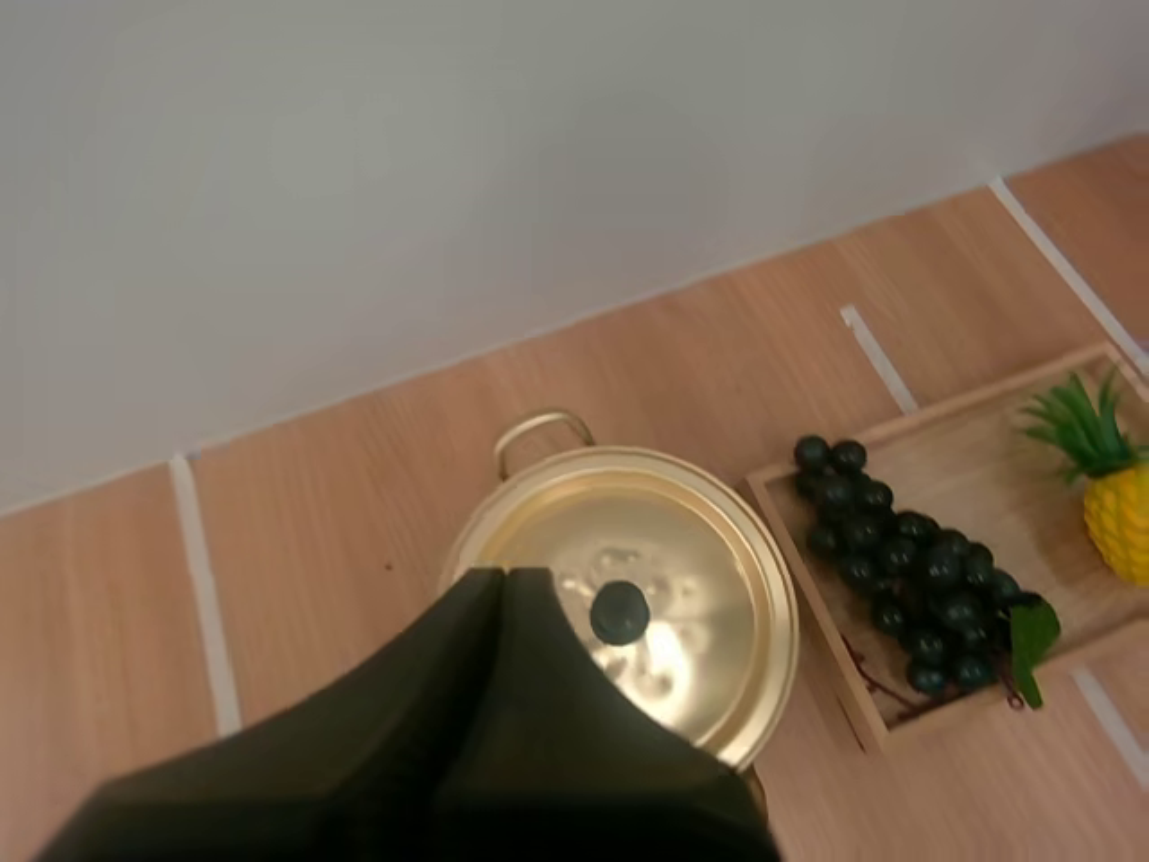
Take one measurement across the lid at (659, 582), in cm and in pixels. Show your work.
Physical span ≈ 17.0 cm
Endpoints: (499, 473), (792, 672)
Span in the image = √((792 - 499)² + (672 - 473)²) = 354 px
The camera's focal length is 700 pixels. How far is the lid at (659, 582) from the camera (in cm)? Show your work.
Depth = focal length × physical span / span in the image = 700 × 17.0 / 354 = 33.6 cm
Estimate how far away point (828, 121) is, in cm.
39.4
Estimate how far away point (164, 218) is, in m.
0.281
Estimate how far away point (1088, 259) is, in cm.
50.2
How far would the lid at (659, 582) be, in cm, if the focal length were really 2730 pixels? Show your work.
Depth = focal length × physical span / span in the image = 2730 × 17.0 / 354 = 131.1 cm
